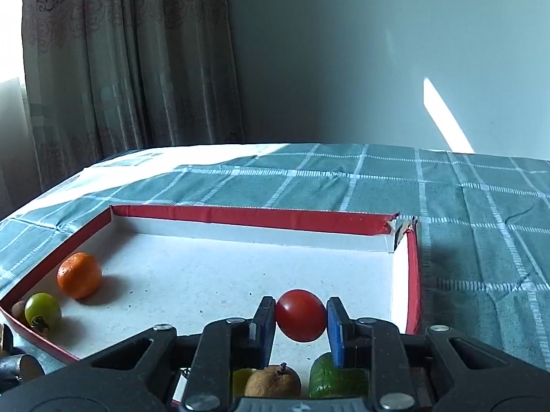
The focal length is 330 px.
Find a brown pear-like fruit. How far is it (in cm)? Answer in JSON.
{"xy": [273, 381], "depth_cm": 15.3}
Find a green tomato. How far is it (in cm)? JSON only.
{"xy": [42, 311], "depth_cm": 19.4}
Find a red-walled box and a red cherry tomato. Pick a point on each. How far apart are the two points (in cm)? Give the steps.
Red-walled box: at (413, 271), depth ≈ 21.5 cm
Red cherry tomato: at (301, 314), depth ≈ 12.5 cm
Gap across the image ≈ 7.7 cm
Depth gap = 21.5 - 12.5 = 9.0 cm
Straight-line distance = sqrt(gap across the image^2 + depth gap^2) = sqrt(7.7^2 + 9.0^2) = 11.8 cm
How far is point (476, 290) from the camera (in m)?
0.232
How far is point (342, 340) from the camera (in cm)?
9.5
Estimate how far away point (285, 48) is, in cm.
110.1
